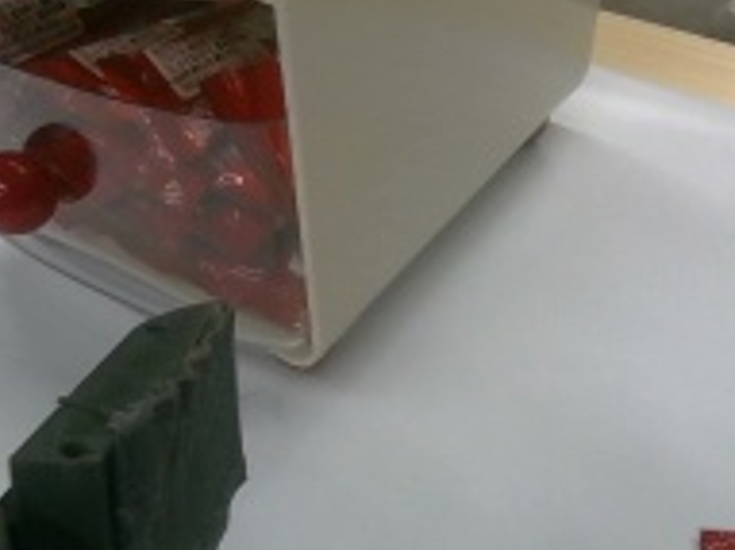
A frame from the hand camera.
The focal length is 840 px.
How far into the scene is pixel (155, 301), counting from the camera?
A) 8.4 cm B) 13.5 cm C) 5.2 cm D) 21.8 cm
D)
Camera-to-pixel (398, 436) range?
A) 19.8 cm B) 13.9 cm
A)
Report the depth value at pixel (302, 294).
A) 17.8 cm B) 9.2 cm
A)
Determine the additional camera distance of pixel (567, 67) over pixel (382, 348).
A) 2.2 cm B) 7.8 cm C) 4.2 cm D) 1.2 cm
C)
